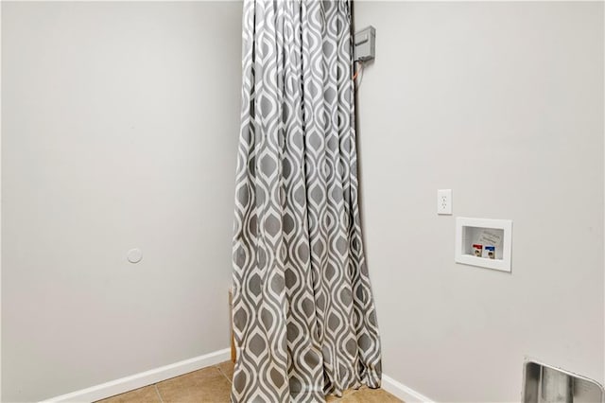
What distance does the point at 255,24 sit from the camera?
1594 millimetres

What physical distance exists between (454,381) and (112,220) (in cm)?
179

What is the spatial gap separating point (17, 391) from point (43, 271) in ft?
1.74

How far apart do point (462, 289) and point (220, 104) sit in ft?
5.41

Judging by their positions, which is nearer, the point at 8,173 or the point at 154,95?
the point at 8,173

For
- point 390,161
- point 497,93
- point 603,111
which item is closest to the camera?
point 603,111

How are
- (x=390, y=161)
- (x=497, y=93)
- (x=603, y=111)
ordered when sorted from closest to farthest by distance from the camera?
(x=603, y=111) → (x=497, y=93) → (x=390, y=161)

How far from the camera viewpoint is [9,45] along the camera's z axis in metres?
1.39

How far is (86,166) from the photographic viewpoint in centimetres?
157

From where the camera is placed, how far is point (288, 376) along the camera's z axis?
1607 mm

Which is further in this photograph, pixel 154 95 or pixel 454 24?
pixel 154 95

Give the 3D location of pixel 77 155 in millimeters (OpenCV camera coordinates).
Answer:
(-1083, -220, 1541)

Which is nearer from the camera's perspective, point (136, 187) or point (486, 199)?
point (486, 199)

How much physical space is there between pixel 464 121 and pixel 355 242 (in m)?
0.80

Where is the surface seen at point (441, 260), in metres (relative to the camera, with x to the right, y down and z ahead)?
(0.63, 0.27, 1.44)

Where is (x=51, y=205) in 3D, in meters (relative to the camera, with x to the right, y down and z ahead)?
(-1.17, 0.02, 1.49)

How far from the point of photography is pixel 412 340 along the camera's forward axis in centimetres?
157

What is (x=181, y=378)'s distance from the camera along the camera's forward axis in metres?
1.79

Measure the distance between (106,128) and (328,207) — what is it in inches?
47.1

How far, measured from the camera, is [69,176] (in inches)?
60.1

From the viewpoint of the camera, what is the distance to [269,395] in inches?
59.2

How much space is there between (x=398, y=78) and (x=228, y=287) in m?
1.55

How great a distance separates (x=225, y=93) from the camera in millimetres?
1987
